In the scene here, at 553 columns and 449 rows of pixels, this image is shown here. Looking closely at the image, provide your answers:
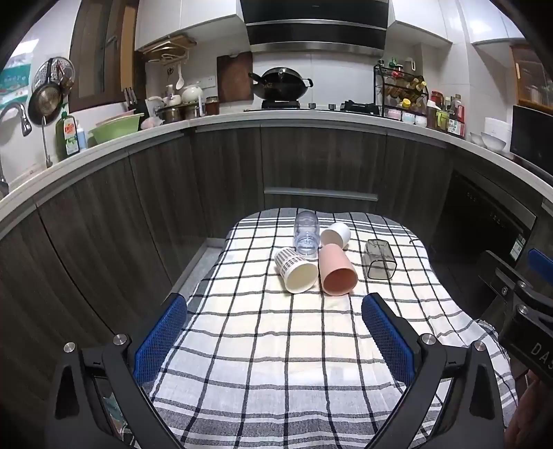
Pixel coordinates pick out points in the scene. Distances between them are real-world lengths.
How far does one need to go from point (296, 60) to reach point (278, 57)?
0.13m

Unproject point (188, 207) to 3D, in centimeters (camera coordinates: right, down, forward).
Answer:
(-45.8, -14.5, 105.8)

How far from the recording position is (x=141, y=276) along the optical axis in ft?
2.38

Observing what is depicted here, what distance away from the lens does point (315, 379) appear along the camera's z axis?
26.9 centimetres

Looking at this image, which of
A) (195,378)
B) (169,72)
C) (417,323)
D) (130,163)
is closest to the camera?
(195,378)

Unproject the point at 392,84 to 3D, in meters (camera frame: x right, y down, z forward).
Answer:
(0.747, -0.954, 0.931)

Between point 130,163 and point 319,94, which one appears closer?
point 130,163

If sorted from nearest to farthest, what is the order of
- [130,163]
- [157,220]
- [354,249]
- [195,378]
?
[195,378] < [354,249] < [130,163] < [157,220]

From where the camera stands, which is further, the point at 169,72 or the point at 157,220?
the point at 169,72

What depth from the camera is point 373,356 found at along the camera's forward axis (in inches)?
11.46

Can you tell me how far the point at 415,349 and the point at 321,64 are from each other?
1604 mm

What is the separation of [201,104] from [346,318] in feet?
4.88

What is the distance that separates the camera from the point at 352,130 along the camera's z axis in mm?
839

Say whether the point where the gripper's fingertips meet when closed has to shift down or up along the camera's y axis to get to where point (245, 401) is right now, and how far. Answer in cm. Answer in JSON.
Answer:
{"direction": "down", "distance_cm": 19.8}

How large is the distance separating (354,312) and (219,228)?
1031 mm

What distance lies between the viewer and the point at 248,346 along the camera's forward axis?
1.054ft

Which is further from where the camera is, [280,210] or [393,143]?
[393,143]

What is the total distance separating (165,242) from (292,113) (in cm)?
81.4

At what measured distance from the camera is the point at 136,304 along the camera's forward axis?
2.243 feet

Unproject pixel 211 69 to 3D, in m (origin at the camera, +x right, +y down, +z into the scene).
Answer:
(-0.466, -1.227, 1.165)

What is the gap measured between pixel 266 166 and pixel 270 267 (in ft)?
2.17

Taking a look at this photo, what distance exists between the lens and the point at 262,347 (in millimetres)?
322

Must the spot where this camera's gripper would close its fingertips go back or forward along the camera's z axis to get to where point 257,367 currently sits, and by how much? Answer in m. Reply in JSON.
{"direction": "forward", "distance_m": 0.156}

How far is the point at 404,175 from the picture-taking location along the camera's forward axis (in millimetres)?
896

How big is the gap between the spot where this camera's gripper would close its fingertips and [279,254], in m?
0.34

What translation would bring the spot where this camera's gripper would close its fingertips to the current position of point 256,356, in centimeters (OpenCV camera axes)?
(-2.9, 16.3, 17.6)

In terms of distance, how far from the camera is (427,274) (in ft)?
1.45
